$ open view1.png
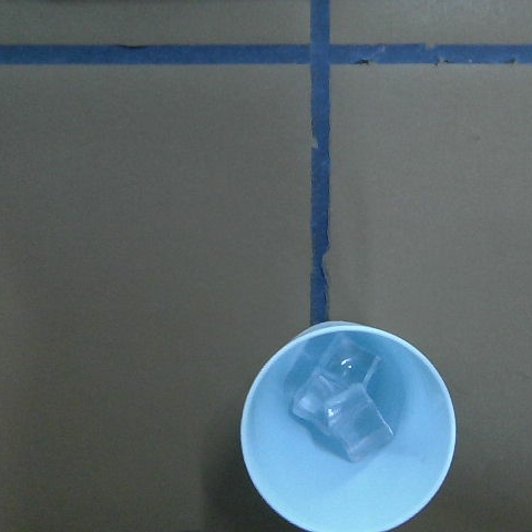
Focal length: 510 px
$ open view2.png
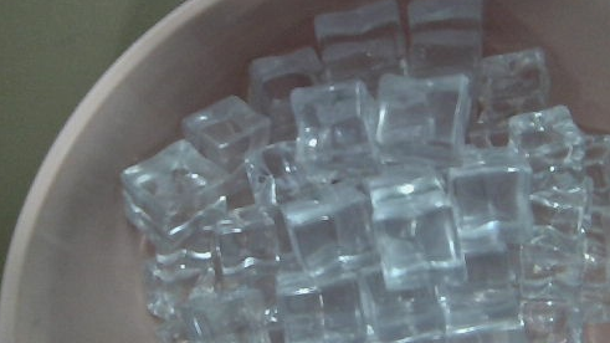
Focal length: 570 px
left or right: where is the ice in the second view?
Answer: right
